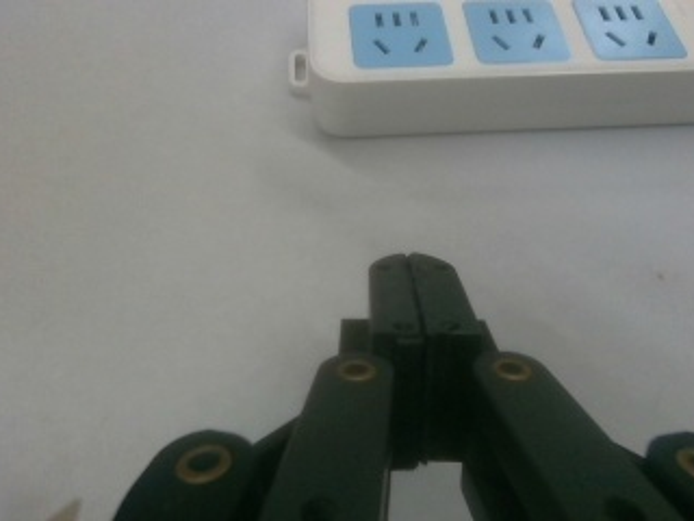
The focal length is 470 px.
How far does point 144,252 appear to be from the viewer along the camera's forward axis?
0.522ft

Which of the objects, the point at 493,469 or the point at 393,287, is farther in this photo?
the point at 393,287

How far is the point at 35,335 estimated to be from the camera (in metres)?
0.147

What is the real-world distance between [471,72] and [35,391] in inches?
6.56

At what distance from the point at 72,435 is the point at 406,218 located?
120mm

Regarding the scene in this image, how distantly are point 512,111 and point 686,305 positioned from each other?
0.088m

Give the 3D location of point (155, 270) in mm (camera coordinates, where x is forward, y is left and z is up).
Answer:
(156, 62, -3)

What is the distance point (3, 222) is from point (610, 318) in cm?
20.4

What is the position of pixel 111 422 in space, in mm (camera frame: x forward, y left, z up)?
(135, 66, -46)

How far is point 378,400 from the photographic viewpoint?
0.065m

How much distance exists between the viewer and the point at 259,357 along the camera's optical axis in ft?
0.468

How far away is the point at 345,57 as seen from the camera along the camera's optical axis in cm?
15.9

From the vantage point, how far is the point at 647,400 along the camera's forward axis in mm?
135

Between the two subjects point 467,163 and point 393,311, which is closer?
point 393,311

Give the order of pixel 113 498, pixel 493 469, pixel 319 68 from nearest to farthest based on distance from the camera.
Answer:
1. pixel 493 469
2. pixel 113 498
3. pixel 319 68

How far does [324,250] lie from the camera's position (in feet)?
0.521

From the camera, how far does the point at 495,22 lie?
0.550 feet

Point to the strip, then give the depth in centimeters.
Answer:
[525, 59], 15.8 centimeters
